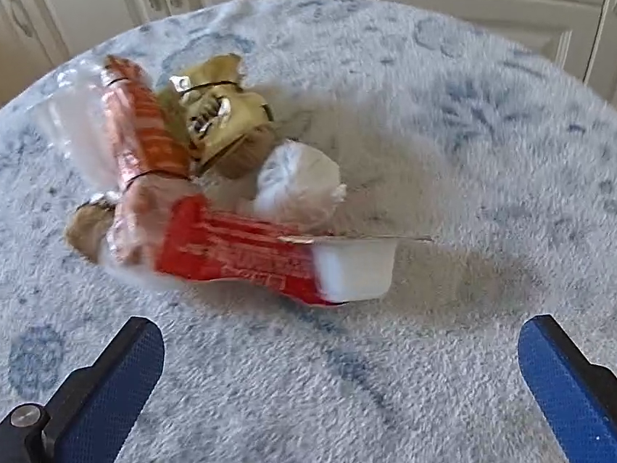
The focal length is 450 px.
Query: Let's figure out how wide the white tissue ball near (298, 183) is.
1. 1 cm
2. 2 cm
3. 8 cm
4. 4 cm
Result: 4
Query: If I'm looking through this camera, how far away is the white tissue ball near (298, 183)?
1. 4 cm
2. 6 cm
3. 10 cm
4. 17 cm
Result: 4
